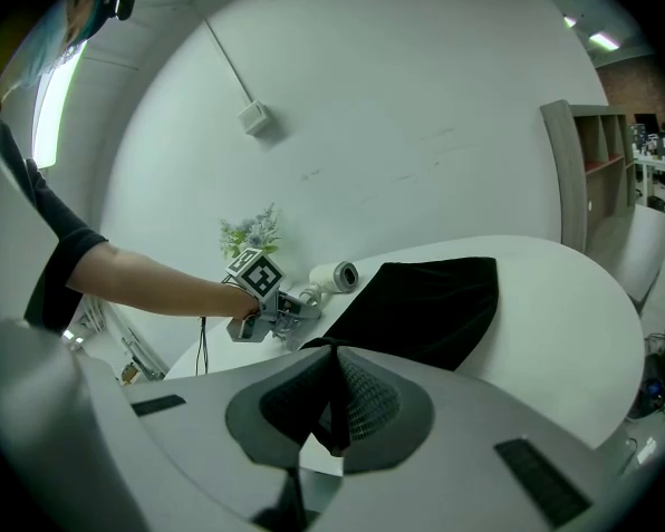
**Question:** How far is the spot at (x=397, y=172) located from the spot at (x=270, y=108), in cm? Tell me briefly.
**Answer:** Somewhere around 46.9 cm.

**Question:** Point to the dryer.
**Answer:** (x=334, y=276)

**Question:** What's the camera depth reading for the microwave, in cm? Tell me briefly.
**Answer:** I'd need a view that shows the microwave, and this one doesn't.

